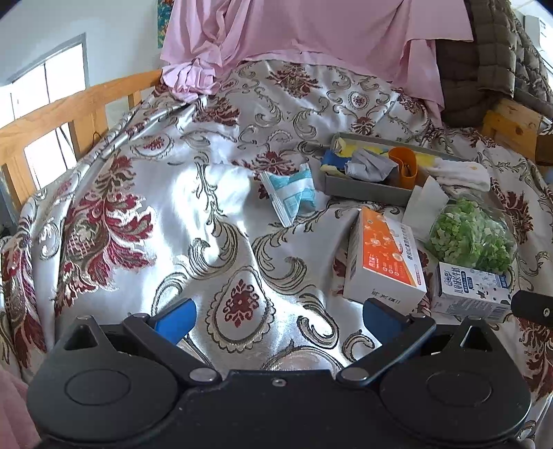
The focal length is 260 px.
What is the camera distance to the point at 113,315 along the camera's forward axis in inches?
7.09

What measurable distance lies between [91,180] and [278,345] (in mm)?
302

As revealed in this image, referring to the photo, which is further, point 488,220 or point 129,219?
point 488,220

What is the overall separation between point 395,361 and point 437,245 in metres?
0.32

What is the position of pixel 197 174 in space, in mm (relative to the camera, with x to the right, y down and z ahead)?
(-98, -76, 294)

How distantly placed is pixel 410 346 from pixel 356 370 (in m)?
0.02

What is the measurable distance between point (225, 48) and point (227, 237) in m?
0.92

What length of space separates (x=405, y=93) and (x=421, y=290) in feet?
2.53

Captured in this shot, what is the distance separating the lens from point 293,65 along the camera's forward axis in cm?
68.4

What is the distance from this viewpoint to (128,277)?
0.670ft

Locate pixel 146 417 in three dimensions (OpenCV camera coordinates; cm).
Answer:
(-2.9, 3.8, 4.0)

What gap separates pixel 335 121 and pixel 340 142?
7.6cm

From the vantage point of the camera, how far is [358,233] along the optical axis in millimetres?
279

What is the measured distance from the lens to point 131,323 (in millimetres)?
80

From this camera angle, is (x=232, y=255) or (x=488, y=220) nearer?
(x=232, y=255)

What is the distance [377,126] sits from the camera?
24.29 inches

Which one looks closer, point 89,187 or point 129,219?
point 129,219

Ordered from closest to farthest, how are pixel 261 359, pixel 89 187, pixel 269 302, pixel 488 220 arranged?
1. pixel 261 359
2. pixel 269 302
3. pixel 89 187
4. pixel 488 220

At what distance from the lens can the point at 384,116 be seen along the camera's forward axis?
622mm

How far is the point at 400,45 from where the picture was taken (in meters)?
0.73

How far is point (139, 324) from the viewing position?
81 millimetres

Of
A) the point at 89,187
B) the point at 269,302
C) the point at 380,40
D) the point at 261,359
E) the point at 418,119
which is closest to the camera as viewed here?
the point at 261,359

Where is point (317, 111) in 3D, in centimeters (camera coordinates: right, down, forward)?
(9.9, -33.2, 61.9)
